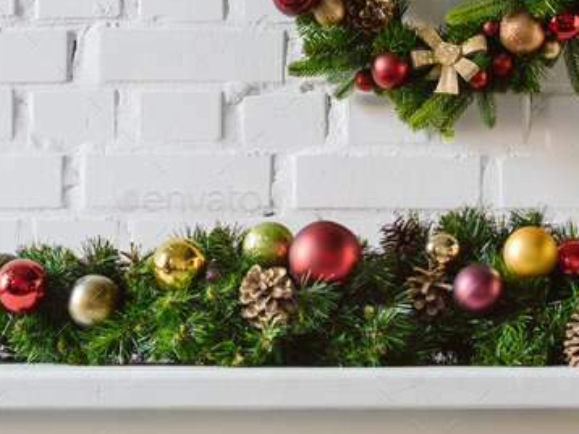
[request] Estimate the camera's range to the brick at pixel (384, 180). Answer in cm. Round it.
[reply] Around 184 cm.
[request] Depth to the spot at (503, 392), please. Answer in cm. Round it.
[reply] 140 cm from the camera.
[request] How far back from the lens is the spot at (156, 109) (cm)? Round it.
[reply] 184 cm.
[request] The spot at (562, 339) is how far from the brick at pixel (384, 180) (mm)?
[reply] ~469 mm
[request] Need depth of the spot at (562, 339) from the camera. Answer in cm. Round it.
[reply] I'd say 146 cm.
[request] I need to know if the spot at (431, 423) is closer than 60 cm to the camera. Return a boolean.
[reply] False
